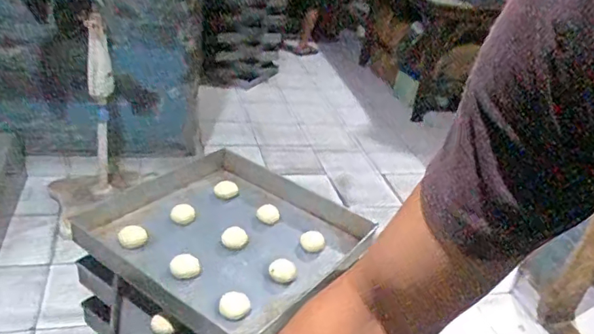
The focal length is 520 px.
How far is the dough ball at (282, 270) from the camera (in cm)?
102.5
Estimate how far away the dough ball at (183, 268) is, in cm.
99.6
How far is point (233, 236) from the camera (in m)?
1.085
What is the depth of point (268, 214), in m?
1.171
